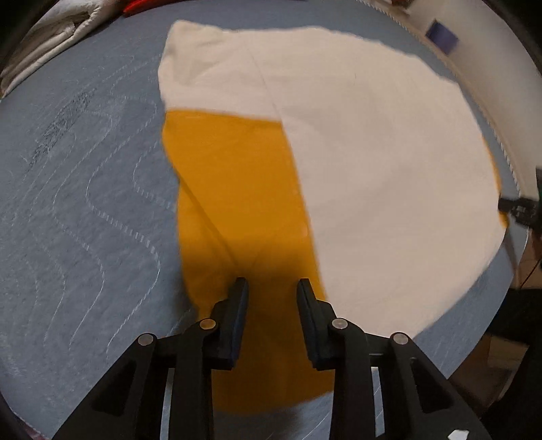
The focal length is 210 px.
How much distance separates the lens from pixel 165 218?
5.27 inches

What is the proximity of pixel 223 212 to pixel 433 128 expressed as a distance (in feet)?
0.996

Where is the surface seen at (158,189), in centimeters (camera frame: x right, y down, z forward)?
(-8.3, -3.0, 13.8)

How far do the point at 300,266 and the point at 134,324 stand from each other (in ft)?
0.404

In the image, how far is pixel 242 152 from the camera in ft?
0.453

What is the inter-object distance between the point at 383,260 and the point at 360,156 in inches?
3.31

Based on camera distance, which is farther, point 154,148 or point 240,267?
point 154,148

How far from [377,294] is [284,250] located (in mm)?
77

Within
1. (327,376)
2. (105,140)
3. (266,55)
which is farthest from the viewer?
(266,55)

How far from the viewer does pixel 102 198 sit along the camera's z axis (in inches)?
5.05

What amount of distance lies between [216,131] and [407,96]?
28.1 cm

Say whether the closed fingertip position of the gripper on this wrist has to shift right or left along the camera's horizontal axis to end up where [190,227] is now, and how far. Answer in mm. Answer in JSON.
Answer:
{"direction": "left", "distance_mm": 51}

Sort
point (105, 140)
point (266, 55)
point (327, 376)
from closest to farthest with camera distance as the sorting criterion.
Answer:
point (327, 376) < point (105, 140) < point (266, 55)

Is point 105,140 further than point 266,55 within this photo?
No

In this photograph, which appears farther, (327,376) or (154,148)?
(154,148)

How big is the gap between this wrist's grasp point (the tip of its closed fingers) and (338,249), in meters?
0.052

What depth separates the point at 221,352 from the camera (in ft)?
0.217

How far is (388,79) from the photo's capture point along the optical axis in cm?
21.1

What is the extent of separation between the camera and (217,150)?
0.136 meters

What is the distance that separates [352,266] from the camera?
0.447 ft

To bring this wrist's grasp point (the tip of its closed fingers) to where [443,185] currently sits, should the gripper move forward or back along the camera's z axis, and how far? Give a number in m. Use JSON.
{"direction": "forward", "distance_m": 0.036}

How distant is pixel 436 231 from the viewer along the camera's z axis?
0.146 metres

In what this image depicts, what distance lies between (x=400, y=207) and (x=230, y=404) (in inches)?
7.84

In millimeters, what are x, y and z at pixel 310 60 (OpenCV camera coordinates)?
(47, -196, 180)

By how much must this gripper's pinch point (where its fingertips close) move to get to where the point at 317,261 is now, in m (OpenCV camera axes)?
(0.031, -0.013, 0.004)

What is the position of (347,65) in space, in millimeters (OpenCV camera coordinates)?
(101, -213, 195)

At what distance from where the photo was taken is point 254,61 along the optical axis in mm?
158
